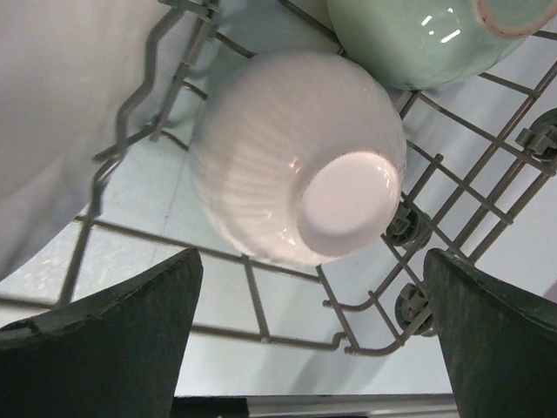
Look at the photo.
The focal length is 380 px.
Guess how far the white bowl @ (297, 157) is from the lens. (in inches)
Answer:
Somewhere near 6.0 in.
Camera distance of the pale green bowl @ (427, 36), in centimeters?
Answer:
I'd estimate 14.0 cm.
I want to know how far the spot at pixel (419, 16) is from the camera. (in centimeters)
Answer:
About 13.4 cm.
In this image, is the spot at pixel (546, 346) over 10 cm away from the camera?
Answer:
no
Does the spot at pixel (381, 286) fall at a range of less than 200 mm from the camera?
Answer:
no
